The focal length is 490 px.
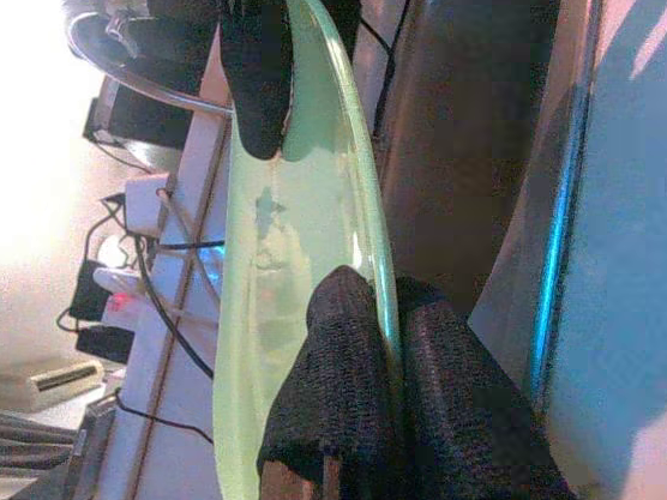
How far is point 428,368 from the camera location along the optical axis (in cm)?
6.8

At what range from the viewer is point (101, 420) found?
53.4 cm

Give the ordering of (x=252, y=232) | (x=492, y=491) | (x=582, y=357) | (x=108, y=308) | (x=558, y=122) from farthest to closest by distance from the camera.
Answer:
(x=108, y=308), (x=252, y=232), (x=558, y=122), (x=582, y=357), (x=492, y=491)

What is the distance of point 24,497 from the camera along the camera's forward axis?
599 millimetres

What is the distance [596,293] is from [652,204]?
2.6cm

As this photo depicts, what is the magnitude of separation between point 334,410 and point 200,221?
549 millimetres

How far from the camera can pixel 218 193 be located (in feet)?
1.960

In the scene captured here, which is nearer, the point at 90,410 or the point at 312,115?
the point at 312,115

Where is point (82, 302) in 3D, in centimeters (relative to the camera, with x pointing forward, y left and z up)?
(63.3, 32.7, -6.9)

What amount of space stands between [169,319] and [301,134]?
0.420 metres

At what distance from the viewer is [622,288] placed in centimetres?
11.4

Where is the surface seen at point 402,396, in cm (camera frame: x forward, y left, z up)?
(7.1, -1.0, -2.2)

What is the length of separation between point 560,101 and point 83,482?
585 mm

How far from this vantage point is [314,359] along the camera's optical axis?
7.0cm

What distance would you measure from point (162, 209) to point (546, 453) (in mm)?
560

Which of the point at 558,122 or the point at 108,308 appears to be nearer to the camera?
the point at 558,122

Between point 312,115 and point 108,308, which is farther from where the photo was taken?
point 108,308

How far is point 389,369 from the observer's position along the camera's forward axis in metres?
0.074

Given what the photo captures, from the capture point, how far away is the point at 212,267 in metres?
0.571

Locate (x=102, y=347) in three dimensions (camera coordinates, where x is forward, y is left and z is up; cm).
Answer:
(62.9, 29.9, -12.7)

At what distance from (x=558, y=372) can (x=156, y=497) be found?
0.567 metres

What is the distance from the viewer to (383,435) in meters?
0.060

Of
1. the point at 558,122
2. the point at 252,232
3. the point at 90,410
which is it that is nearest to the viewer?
the point at 558,122
